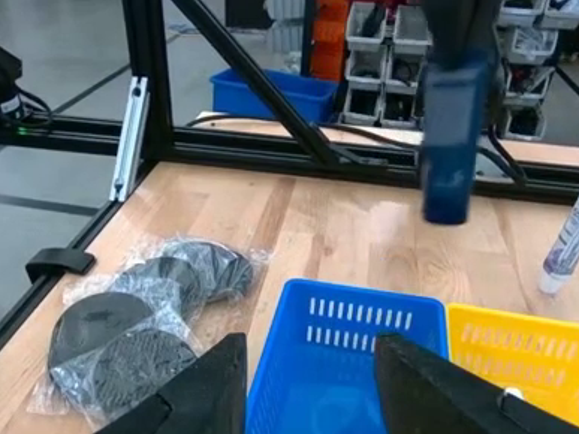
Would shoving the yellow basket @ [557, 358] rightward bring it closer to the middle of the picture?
no
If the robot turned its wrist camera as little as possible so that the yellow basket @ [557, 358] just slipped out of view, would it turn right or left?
left
